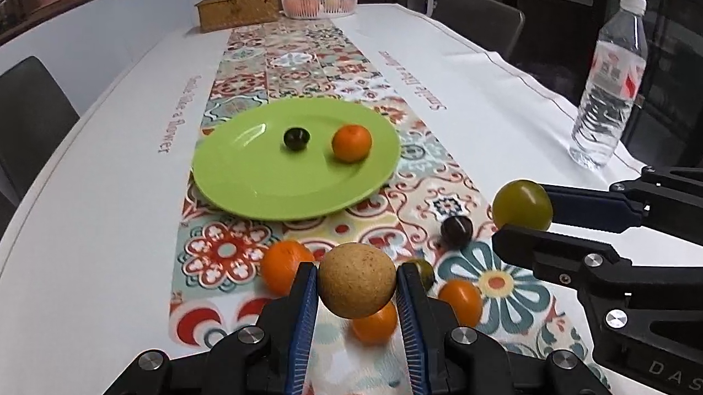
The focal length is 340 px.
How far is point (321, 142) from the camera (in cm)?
37.9
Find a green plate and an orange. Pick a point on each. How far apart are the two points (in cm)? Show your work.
Green plate: pixel (251, 180), depth ≈ 32.9 cm
Orange: pixel (352, 143), depth ≈ 33.2 cm
Offset in the image plane ≈ 10.8 cm
Depth offset = 33.2 - 32.9 = 0.3 cm
Total distance = sqrt(offset in the image plane^2 + depth offset^2) = sqrt(10.8^2 + 0.3^2) = 10.8 cm
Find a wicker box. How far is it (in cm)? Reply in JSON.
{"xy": [237, 10], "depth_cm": 88.8}
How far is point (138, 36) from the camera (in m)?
1.556
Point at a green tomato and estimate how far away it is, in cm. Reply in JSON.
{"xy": [521, 204], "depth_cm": 13.7}
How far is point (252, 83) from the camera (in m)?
0.540
